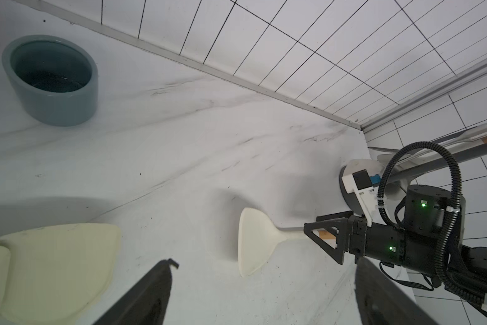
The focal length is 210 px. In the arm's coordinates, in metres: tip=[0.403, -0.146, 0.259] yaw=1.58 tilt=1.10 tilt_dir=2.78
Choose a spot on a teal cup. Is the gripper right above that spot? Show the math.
Teal cup: at (51, 71)
Spot straight below the gripper: (144, 271)
Gap right in the image ~ -0.165 m
Gap up in the image ~ 0.209 m
Image right, in the arm's axes = (cos(yaw), sin(yaw)) = (cos(1.58), sin(1.58)) = (-0.009, 1.000)
Image up, in the arm's axes = (-sin(yaw), cos(yaw)) = (-1.000, -0.009)
Move = gap right * image right + gap up * image up = -0.165 * (-0.009, 1.000) + 0.209 * (-1.000, -0.009) = (-0.208, -0.167) m
New position = tip + move = (0.403, -0.146) + (-0.208, -0.167) = (0.195, -0.313) m
Length of the move = sqrt((-0.208)**2 + (-0.167)**2) = 0.267 m
Lined up (within 0.02 m)? 0.267 >= 0.02, so no
